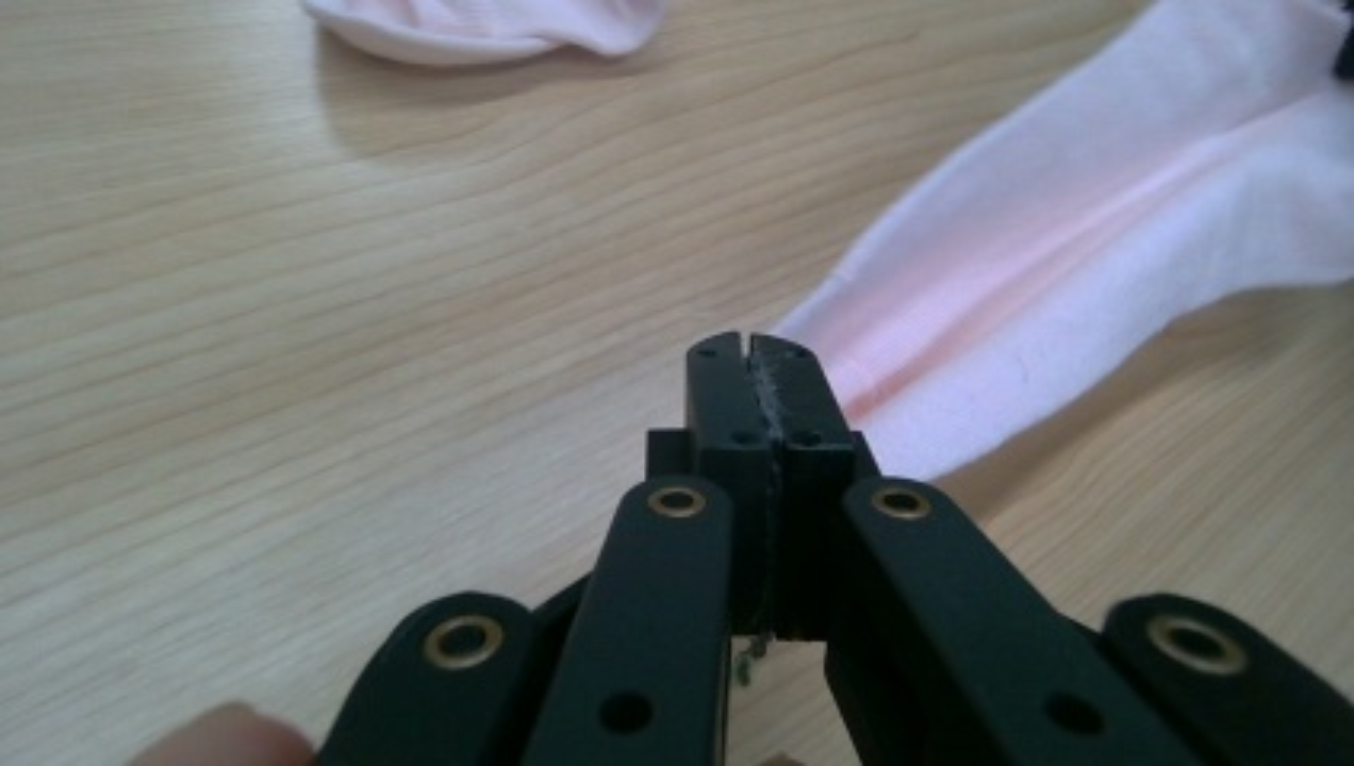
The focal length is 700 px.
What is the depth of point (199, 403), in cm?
12.0
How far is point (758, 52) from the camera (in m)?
0.21
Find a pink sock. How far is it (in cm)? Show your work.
Location: (506, 36)
Edge pixels: (336, 33), (653, 33)
Size in the image = 653 − 336 = 317 px
Actual size ≈ 7.9 cm
Distance = focal length × actual size / size in the image = 700 × 7.9 / 317 = 17.4 cm
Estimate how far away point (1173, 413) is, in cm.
17.5
